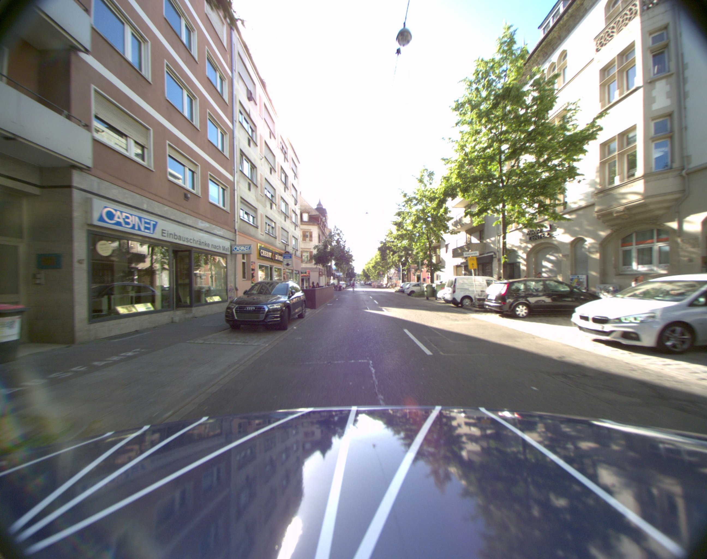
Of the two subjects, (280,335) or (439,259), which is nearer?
(280,335)

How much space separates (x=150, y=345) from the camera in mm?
6419

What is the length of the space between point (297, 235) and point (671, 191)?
26.8 metres

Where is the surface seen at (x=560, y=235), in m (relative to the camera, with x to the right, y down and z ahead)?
(12.52, -2.81, 15.11)

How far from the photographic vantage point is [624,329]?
530 centimetres

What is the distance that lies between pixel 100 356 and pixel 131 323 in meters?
2.14

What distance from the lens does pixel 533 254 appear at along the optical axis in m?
17.8

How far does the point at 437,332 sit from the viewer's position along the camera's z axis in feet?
26.1

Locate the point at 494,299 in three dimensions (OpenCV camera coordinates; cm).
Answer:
(588, 72, 1049)

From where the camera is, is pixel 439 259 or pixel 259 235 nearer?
pixel 259 235

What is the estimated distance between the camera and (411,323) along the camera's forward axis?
32.2ft

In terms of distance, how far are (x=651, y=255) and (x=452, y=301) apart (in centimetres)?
840

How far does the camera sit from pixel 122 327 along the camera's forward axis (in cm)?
706

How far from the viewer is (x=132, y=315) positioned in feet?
25.1

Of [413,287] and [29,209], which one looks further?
[413,287]

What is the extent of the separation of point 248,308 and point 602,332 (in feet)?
29.4

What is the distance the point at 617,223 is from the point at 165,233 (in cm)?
1901

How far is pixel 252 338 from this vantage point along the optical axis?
765cm

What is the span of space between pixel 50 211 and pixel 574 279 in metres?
21.3

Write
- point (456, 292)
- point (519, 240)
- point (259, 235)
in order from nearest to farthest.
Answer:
point (456, 292), point (259, 235), point (519, 240)

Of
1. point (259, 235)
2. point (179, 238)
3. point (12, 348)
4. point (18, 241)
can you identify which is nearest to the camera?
point (12, 348)

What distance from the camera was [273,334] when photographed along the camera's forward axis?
8.20 m

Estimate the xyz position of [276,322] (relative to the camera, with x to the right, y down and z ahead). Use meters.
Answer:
(-2.37, 1.22, 7.54)
